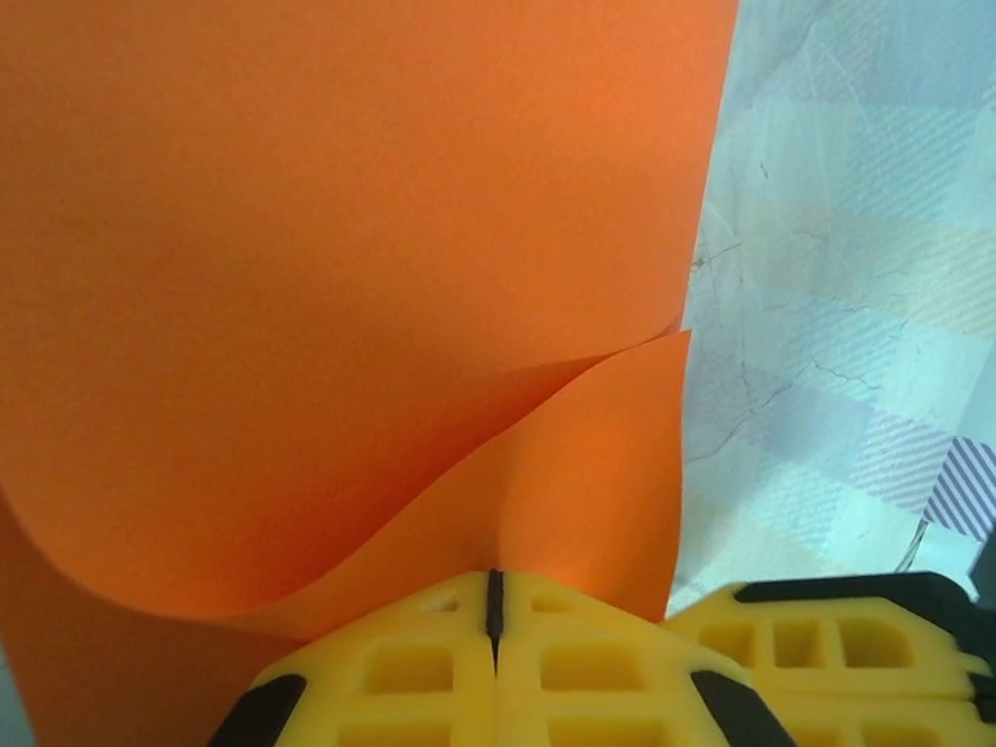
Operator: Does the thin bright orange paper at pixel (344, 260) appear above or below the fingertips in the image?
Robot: Above
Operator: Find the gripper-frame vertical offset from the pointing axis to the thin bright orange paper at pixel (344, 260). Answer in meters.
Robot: Up: 0.056 m
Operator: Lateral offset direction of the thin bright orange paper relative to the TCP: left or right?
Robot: Left
